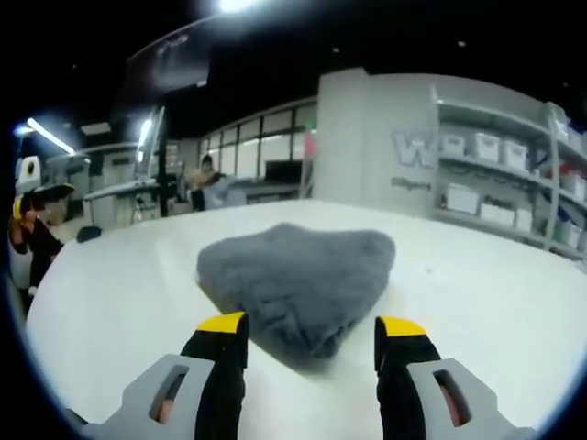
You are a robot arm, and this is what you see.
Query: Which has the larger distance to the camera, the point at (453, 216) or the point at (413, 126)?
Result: The point at (413, 126)
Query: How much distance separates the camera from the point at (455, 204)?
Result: 1.59 metres
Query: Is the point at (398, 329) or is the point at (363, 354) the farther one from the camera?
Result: The point at (363, 354)
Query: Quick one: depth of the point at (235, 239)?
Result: 0.25 metres
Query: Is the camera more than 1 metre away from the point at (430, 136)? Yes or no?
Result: Yes
